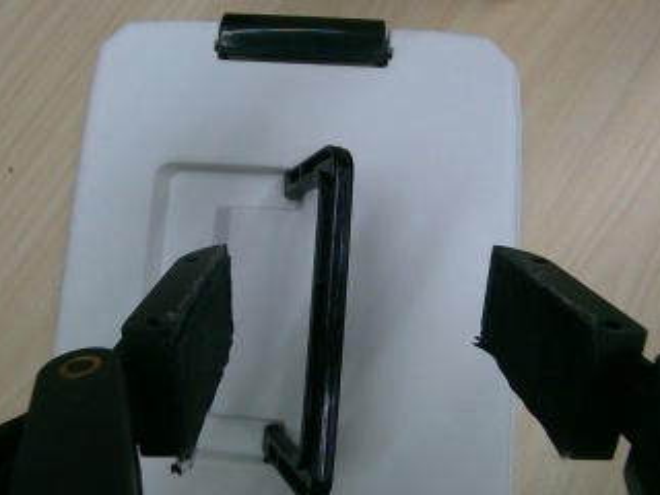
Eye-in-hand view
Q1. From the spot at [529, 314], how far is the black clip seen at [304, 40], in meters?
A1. Roughly 0.140 m.

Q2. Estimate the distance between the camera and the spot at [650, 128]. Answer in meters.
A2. Roughly 0.200 m.

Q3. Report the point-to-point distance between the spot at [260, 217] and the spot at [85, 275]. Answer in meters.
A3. Roughly 0.072 m.

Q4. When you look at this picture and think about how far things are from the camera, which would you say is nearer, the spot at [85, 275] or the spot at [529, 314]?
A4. The spot at [529, 314].

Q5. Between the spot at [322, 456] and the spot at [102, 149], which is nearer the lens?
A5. The spot at [322, 456].

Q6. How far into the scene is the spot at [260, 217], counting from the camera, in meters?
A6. Roughly 0.174 m.

